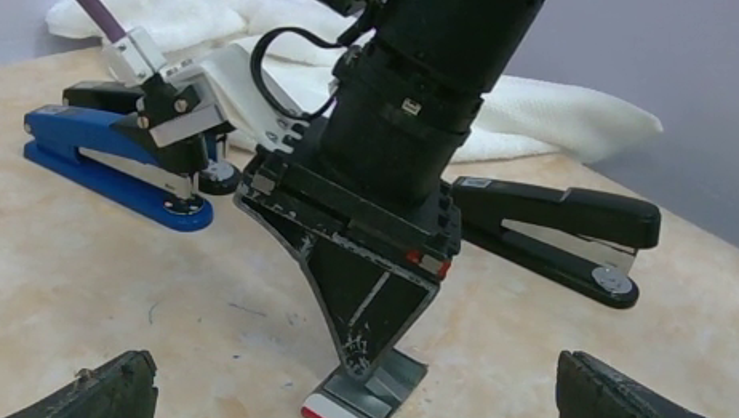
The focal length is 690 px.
Q1. farther from camera: the spot at (563, 244) or the spot at (376, 285)?
A1. the spot at (563, 244)

Q2. For the spot at (173, 44) and the spot at (293, 356), whose distance to the camera is larger?
A2. the spot at (173, 44)

Q3. I need the actual distance from the spot at (695, 210) to the spot at (173, 44), not the on-screen one. [cm] Round it.
A3. 51 cm

